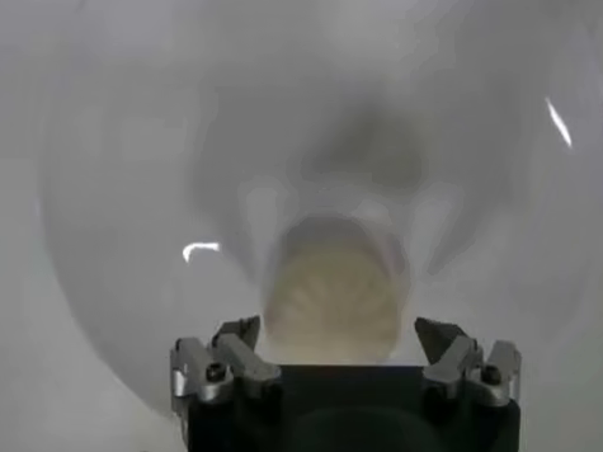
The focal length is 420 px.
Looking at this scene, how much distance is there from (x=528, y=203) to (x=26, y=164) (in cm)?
29.2

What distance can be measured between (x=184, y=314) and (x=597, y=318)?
0.875ft

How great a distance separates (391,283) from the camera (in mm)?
253

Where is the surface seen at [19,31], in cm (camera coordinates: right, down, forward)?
(-14.9, -10.3, 22.9)

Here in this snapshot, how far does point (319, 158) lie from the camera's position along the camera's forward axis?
24.2cm

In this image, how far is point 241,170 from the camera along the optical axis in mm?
241

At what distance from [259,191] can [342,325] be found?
3.52 inches

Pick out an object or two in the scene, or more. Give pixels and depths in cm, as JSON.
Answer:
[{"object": "bun", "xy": [330, 295], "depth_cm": 23.5}]

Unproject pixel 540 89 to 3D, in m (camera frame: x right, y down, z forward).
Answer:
(0.137, -0.078, 0.235)

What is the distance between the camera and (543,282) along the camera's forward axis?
26.0cm

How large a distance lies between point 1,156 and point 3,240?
4.7 centimetres

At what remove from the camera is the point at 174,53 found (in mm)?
221

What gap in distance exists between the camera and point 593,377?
10.85 inches

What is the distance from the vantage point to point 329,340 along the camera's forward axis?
0.770 feet

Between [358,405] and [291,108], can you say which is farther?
[291,108]

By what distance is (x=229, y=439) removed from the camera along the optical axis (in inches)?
5.02

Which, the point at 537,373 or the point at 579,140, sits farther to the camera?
the point at 537,373
